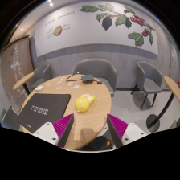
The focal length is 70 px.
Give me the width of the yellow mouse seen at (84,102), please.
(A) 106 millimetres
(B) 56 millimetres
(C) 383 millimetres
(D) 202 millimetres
(B) 56 millimetres
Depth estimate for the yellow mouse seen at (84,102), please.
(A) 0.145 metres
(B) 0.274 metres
(B) 0.274 metres
